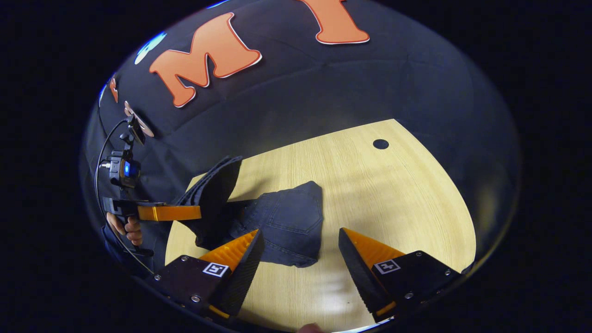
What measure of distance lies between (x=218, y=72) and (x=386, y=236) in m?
0.625

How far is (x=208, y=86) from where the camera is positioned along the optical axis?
323mm

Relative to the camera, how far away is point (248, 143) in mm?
574

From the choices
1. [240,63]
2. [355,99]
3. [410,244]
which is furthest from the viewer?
[355,99]

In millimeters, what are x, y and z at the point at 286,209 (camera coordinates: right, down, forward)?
(-26, 103, 334)

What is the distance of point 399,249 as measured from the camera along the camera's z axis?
20.3 cm

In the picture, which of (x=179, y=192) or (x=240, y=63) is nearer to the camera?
(x=240, y=63)

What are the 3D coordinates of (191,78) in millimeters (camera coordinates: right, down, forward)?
(-321, -317, 276)

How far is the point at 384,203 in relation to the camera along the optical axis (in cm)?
29.4

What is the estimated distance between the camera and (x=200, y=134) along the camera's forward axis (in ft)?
1.607

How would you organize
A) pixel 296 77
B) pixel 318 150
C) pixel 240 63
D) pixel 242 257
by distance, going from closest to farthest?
1. pixel 242 257
2. pixel 240 63
3. pixel 296 77
4. pixel 318 150

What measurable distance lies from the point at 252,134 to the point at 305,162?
235 mm

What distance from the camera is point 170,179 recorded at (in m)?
0.654

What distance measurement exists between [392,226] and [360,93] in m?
0.450

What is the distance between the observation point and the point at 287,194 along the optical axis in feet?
1.220

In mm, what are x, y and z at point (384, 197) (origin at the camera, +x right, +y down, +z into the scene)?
(208, 73, 305)

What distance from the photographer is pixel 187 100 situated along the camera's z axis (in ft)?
1.116

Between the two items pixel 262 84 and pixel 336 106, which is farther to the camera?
pixel 336 106

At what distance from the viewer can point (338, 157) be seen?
0.463 m

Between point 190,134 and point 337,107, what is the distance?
1.919 feet

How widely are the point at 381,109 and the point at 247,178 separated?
604mm

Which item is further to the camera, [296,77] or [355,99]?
[355,99]

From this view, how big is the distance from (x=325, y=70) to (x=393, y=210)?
0.451 metres
